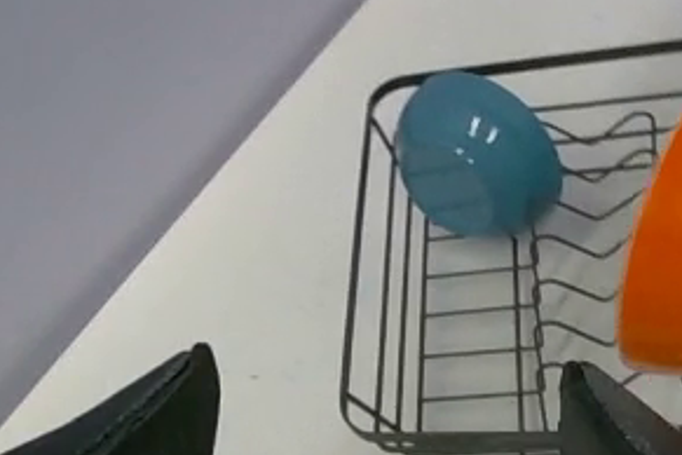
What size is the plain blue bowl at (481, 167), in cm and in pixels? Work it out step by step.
Actual span ≈ 10.4 cm
Edges: (414, 98), (535, 219)
Apparent span = √((535 - 414)² + (219 - 98)²) = 171 px
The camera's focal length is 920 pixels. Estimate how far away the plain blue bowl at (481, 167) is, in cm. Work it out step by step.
Depth = focal length × actual span / apparent span = 920 × 10.4 / 171 = 56.0 cm
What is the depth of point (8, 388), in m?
0.655
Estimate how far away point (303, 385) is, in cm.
61.4
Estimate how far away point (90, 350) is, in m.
0.668
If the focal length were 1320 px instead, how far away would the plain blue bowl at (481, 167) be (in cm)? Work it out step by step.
Depth = focal length × actual span / apparent span = 1320 × 10.4 / 171 = 80.3 cm
